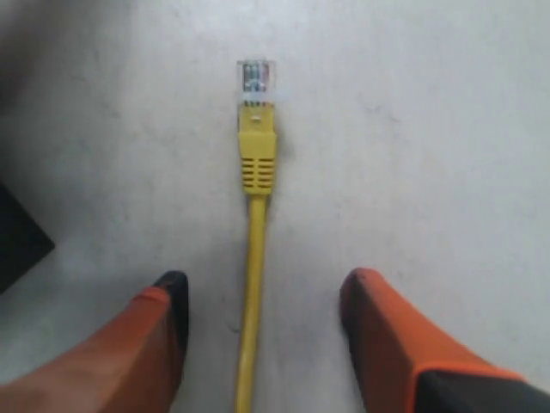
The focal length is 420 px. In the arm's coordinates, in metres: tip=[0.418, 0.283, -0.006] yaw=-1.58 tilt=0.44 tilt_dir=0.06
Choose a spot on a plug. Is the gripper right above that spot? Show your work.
Plug: at (255, 79)
Spot straight below the gripper: (272, 295)
Gap right in the picture: about -0.006 m
Gap up in the picture: about 0.064 m
Picture right, in the arm's axes = (cos(yaw), sin(yaw)) = (cos(-1.58), sin(-1.58)) = (-0.009, -1.000)
Picture up, in the arm's axes = (-sin(yaw), cos(yaw)) = (1.000, -0.009)
Move = gap right * picture right + gap up * picture up = -0.006 * (-0.009, -1.000) + 0.064 * (1.000, -0.009) = (0.064, 0.005) m
Goal = tip + move = (0.418, 0.283) + (0.064, 0.005) = (0.482, 0.288) m
Length of the move = sqrt(0.064^2 + 0.005^2) = 0.064 m
Lined up (within 0.02 m)? 0.064 >= 0.02, so no
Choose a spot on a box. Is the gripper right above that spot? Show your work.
Box: at (17, 242)
Spot straight below the gripper: (272, 295)
Gap right in the picture: about -0.072 m
Gap up in the picture: about 0.015 m
Picture right, in the arm's axes = (cos(yaw), sin(yaw)) = (cos(-1.58), sin(-1.58)) = (-0.009, -1.000)
Picture up, in the arm's axes = (-sin(yaw), cos(yaw)) = (1.000, -0.009)
Move = gap right * picture right + gap up * picture up = -0.072 * (-0.009, -1.000) + 0.015 * (1.000, -0.009) = (0.016, 0.072) m
Goal = tip + move = (0.418, 0.283) + (0.016, 0.072) = (0.434, 0.355) m
Length of the move = sqrt(0.016^2 + 0.072^2) = 0.074 m
Lined up (within 0.02 m)? 0.074 >= 0.02, so no
